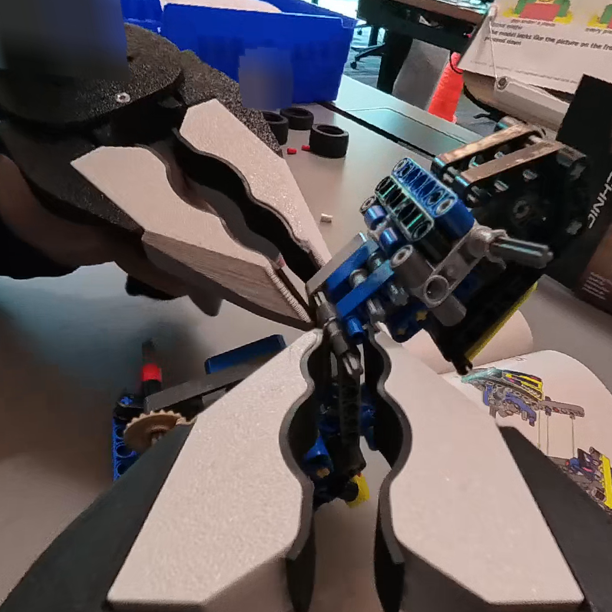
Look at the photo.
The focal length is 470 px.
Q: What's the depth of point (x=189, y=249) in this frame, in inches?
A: Around 6.7 in
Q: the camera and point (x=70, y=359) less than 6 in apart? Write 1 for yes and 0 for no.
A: 0
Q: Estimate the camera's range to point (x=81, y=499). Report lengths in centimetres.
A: Around 19.2 cm
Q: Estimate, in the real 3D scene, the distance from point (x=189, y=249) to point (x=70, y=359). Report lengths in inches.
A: Around 5.1 in
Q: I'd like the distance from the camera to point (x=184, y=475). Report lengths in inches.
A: Around 3.2 in
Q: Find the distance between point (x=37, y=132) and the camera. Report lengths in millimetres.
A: Around 193 mm
